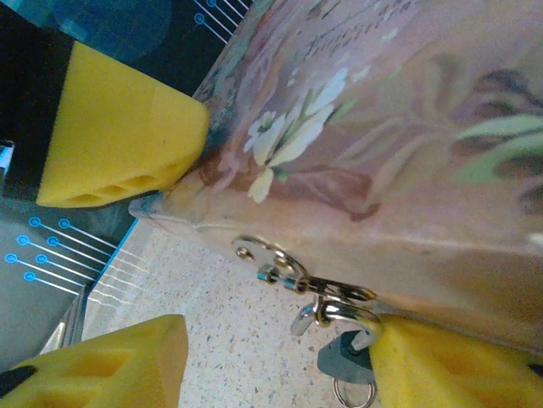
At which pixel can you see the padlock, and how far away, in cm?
(338, 360), 9.7 cm

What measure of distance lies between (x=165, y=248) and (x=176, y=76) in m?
0.36

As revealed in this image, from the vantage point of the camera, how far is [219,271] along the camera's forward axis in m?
0.25

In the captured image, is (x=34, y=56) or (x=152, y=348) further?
(x=34, y=56)

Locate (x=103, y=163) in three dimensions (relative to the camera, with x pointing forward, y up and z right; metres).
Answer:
(0.102, 0.013, -0.052)

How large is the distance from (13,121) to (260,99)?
0.286 ft

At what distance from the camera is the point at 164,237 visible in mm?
395

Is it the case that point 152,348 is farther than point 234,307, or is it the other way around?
point 234,307

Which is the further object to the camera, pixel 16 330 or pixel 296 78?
pixel 16 330

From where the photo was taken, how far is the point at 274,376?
154 millimetres

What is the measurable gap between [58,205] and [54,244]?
0.56 metres

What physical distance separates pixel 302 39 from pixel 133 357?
0.10 meters

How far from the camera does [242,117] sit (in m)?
0.11

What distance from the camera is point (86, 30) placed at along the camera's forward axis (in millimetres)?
523

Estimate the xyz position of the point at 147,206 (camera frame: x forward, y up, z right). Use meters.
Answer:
(0.133, 0.000, -0.050)

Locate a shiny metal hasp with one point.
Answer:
(267, 255)

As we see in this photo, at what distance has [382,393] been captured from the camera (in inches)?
3.17

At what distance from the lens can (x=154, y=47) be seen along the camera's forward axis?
56.8cm

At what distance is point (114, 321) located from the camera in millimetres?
378
